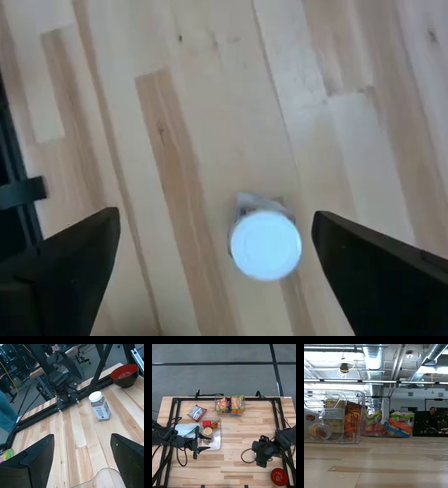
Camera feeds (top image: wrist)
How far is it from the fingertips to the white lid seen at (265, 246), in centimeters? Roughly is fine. 9 centimeters
